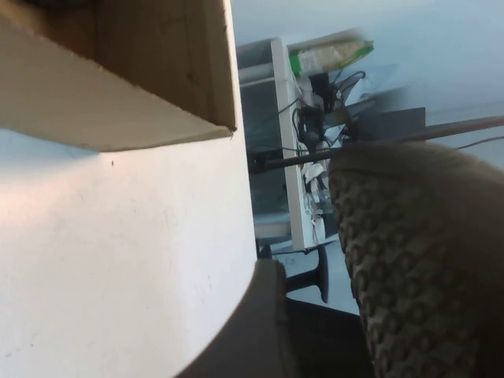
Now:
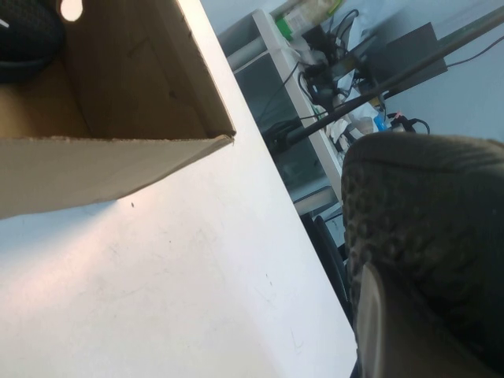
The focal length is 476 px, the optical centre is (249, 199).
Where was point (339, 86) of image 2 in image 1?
[326, 134]
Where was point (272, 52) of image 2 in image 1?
[278, 81]
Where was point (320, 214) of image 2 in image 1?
[271, 245]
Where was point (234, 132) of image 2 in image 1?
[235, 128]
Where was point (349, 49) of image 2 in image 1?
[346, 104]
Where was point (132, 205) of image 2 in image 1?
[112, 163]
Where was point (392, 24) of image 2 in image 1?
[391, 96]
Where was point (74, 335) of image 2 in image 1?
[20, 260]
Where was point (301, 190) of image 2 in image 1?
[260, 217]
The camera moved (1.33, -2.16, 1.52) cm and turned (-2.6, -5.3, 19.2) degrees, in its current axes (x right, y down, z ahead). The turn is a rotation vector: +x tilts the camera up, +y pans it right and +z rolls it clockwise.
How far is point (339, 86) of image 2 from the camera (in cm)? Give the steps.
In image 1: (326, 134)
Lens distortion: small
Corrected for the turn = (326, 134) rotated by (2.6, 5.3, -19.2) degrees = (342, 81)
Disparity in y = 81 - 86 = -5 px, too small to triangulate
Depth ≈ 153.7 cm
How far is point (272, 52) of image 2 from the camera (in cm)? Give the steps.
In image 1: (278, 81)
Lens distortion: small
Corrected for the turn = (278, 81) rotated by (2.6, 5.3, -19.2) degrees = (277, 47)
Disparity in x = 277 - 272 = 5 px, too small to triangulate
Depth ≈ 124.5 cm
